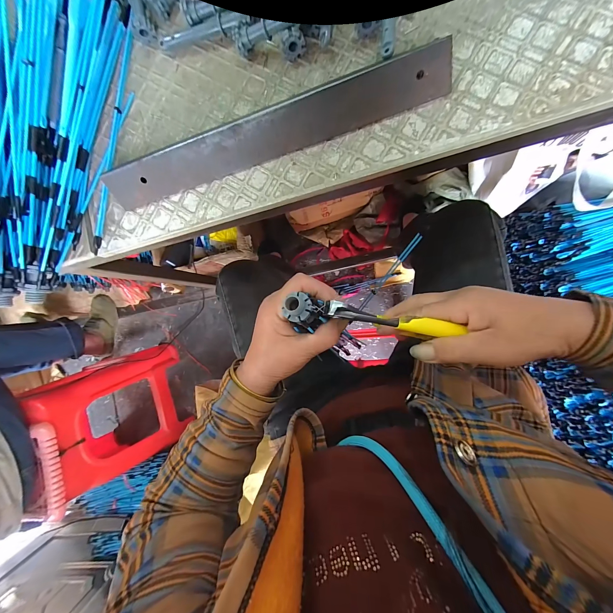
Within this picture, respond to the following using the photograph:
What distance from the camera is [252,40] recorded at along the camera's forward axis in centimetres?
23.4

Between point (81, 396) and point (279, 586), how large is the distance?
89.3cm

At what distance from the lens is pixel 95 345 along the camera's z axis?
0.95m

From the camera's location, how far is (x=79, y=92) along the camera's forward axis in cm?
24.9

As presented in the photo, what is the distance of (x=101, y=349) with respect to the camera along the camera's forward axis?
97.0cm

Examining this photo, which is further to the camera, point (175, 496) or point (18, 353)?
point (18, 353)

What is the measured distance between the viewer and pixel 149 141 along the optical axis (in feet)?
0.88

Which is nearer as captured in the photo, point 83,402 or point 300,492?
point 300,492

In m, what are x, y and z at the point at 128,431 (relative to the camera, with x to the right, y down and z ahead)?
(-0.787, 0.549, 1.155)

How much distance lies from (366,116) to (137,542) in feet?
1.39

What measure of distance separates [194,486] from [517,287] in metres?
0.80

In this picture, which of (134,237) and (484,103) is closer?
(484,103)

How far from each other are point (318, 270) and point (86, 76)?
0.71 m

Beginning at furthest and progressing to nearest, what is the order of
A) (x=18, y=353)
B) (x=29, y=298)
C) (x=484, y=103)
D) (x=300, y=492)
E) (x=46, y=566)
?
1. (x=46, y=566)
2. (x=18, y=353)
3. (x=29, y=298)
4. (x=484, y=103)
5. (x=300, y=492)

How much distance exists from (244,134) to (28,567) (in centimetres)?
170.1

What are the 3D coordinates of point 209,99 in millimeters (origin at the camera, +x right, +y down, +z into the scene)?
(-95, -202, 256)

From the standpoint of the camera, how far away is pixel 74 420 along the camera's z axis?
709 mm

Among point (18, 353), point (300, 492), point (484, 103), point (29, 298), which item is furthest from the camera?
point (18, 353)

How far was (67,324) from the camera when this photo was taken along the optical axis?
84.4 centimetres

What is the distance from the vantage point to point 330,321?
0.788ft

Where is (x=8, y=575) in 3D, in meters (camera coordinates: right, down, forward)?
(-1.091, 0.982, 0.956)

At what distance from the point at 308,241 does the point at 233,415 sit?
32.64 inches

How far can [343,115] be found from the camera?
0.22m
